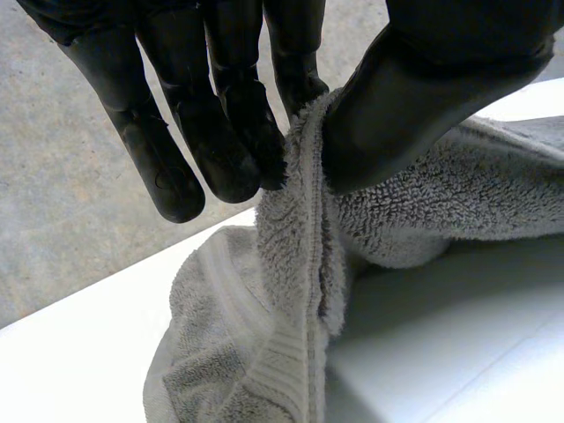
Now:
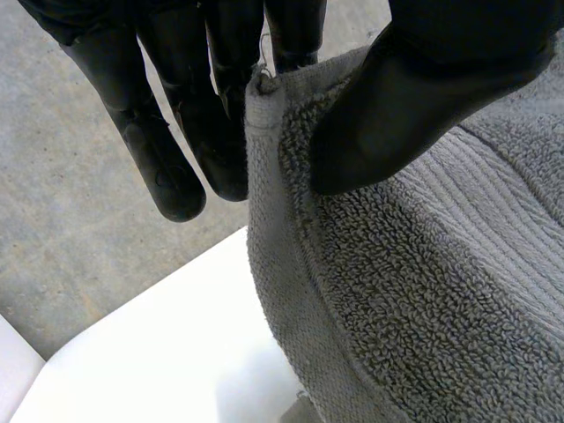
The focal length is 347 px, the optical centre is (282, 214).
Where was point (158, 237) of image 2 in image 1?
[92, 247]
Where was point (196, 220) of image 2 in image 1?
[130, 236]
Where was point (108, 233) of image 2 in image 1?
[45, 238]
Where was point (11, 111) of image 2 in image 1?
out of view
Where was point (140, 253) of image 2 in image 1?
[73, 259]
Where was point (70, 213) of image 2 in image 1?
[11, 218]
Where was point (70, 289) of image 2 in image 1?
[1, 286]
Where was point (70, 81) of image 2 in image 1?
[26, 103]
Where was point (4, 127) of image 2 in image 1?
out of view
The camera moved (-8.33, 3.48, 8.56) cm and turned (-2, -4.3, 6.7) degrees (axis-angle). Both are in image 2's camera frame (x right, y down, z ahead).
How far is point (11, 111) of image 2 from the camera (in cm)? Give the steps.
In image 1: out of view, so can't triangulate
Depth: about 44.7 cm
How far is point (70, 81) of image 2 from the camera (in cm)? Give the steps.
In image 1: (26, 103)
Lens distortion: small
Without the rotation = (26, 103) rotated by (2, 4.3, -6.7) degrees = (51, 124)
Disparity in y = 124 - 81 = 43 px
Pixels from centre = 124 - 214 = -90 px
Depth = (focal length * move down - pixels from centre * move ahead) / disparity = (347 * 3.48 - (-90) * 8.56) / 43 = (1207.56 - (-770.4)) / 43 = 1977.96 / 43 = 46.0 cm
